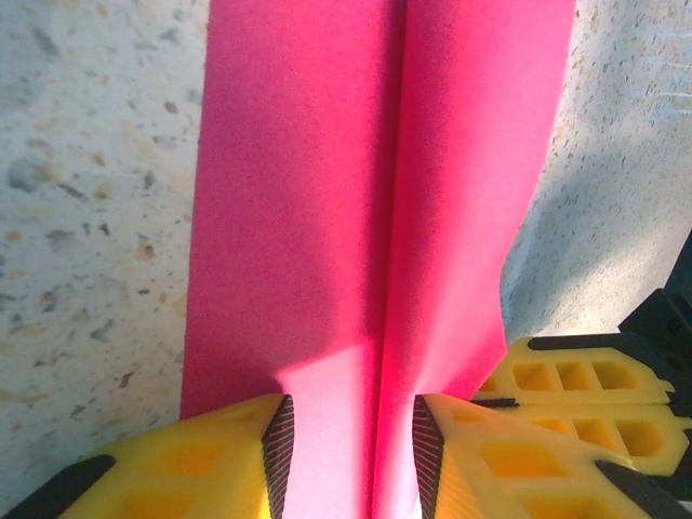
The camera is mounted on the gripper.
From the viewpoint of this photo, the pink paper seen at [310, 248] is 80 millimetres away.
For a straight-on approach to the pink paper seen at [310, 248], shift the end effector 8 millimetres left and 38 millimetres up.
